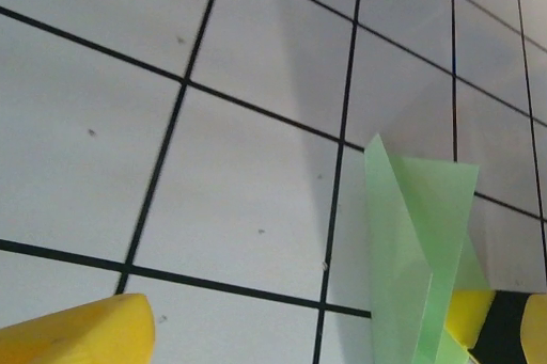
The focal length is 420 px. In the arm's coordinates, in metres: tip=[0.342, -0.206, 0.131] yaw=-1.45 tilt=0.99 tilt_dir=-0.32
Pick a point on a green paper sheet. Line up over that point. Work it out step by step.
Green paper sheet: pixel (411, 265)
Spot straight below the gripper: (187, 326)
Gap right in the picture ≈ 0.102 m
Gap up in the picture ≈ 0.031 m
Picture right, in the arm's axes = (cos(yaw), sin(yaw)) = (cos(-1.45), sin(-1.45)) = (0.121, -0.993)
Picture up, in the arm's axes = (-sin(yaw), cos(yaw)) = (0.993, 0.121)
Move = gap right × picture right + gap up × picture up = 0.102 × (0.121, -0.993) + 0.031 × (0.993, 0.121) = (0.043, -0.098) m
Goal = tip + move = (0.342, -0.206) + (0.043, -0.098) = (0.385, -0.304) m
Distance to move = √(0.043² + (-0.098)²) = 0.107 m
Lined up before the move (within 0.02 m)? 0.107 ≥ 0.02, so no
